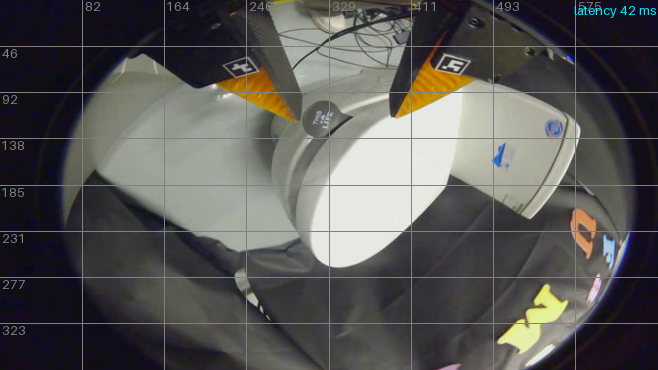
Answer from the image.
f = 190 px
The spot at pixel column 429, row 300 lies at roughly 62.0 cm from the camera.
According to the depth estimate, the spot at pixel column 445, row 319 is 50.4 cm from the camera.
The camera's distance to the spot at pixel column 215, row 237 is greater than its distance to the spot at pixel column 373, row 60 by 14.7 cm.
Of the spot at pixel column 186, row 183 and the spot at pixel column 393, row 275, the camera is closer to the spot at pixel column 186, row 183.
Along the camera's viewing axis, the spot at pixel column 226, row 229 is 69.1 cm out.
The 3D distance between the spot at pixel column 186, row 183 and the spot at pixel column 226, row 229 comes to 28.5 cm.
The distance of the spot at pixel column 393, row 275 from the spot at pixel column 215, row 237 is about 83.5 cm.
